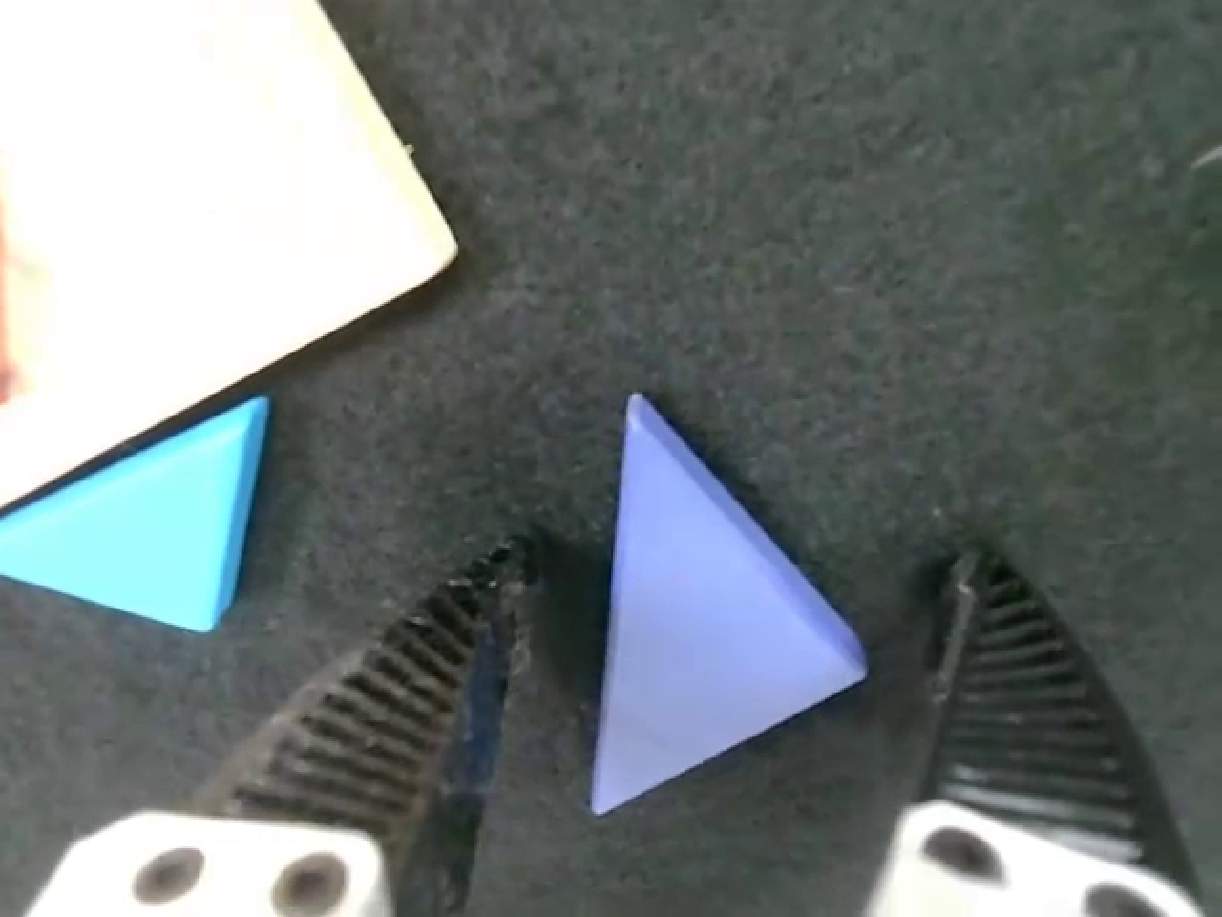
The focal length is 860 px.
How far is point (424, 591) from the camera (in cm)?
12.3
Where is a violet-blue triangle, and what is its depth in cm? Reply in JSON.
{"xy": [697, 633], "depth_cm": 11.6}
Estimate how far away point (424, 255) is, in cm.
9.6
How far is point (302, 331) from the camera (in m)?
0.099
